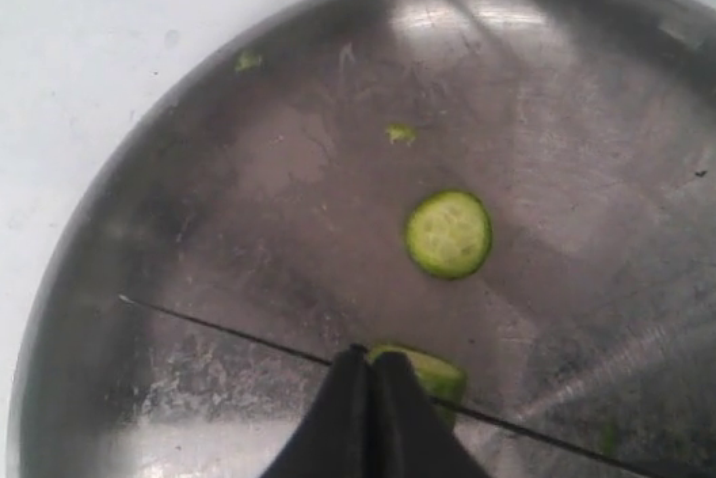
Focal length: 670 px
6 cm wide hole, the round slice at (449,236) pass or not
Yes
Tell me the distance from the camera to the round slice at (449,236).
The round slice at (449,236) sits about 19 cm away.
